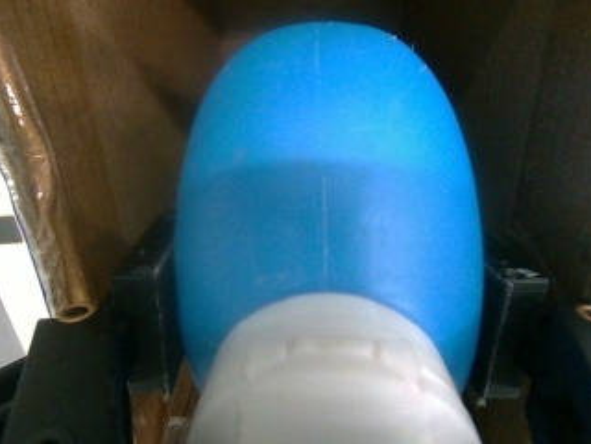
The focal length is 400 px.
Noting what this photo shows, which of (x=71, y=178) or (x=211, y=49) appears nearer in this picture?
(x=71, y=178)

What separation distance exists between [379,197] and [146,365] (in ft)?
0.179

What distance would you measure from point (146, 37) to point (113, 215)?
6.5cm

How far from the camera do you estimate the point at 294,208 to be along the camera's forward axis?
68 mm

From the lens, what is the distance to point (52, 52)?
7.0cm

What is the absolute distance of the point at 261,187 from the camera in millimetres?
68

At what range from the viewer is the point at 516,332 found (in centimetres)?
7.8

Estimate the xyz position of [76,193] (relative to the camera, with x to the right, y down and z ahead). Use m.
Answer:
(-0.044, -0.006, 0.077)

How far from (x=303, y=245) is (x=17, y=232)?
29.0cm

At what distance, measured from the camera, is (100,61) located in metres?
0.087

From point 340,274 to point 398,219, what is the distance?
0.013 metres

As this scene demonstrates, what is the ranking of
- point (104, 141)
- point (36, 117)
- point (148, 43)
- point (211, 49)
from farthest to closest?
point (211, 49)
point (148, 43)
point (104, 141)
point (36, 117)

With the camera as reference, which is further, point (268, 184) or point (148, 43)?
point (148, 43)

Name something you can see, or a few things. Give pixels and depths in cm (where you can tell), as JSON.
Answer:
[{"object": "rounded blue bottle", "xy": [325, 185], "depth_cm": 6.7}, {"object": "ribbed white cap", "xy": [329, 389]}]

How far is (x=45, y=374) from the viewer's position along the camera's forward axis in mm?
58

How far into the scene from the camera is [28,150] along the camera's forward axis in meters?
0.065

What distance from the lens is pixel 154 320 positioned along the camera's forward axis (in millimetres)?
74

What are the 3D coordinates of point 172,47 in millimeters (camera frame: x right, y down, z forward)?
(-37, -53, 119)
